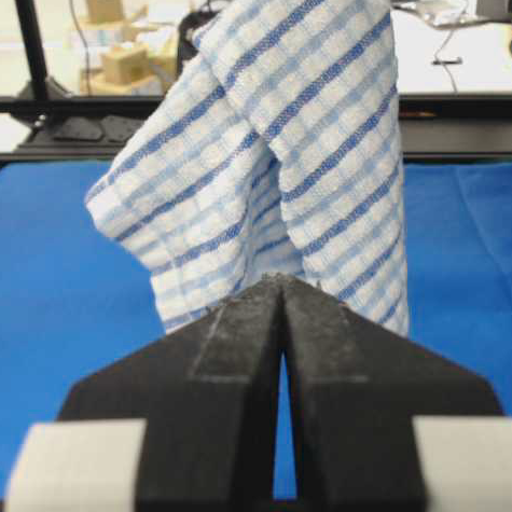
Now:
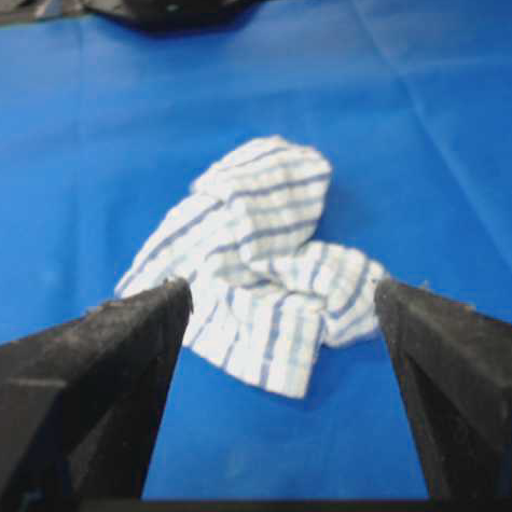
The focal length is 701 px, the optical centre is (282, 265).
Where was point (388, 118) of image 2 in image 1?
[490, 321]
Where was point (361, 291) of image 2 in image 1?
out of view
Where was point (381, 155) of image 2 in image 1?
[481, 367]
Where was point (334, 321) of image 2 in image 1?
out of view
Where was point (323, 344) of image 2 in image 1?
out of view
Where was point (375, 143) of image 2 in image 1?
[476, 352]
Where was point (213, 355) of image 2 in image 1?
out of view
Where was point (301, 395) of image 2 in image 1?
out of view
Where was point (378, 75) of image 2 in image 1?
[481, 269]
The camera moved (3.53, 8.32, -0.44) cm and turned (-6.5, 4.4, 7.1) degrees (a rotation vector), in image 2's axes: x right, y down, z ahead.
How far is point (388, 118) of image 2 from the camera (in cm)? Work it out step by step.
Match in image 1: (490, 321)
Lens distortion: small
With the camera's turn undone = (490, 321) rotated by (6.5, -4.4, -7.1) degrees = (433, 219)
Parallax in y = 219 − 118 = 101 px
Pixels from centre = 219 − 265 = -46 px
Depth = (focal length × move down − pixels from centre × move ahead) / parallax = (701 × 8.32 − (-46) × (-0.44)) / 101 = (5832.32 − 20.24) / 101 = 5812.08 / 101 = 57.5 cm
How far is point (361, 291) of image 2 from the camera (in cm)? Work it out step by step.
Match in image 1: out of view, so can't triangulate
Depth ≈ 39.9 cm
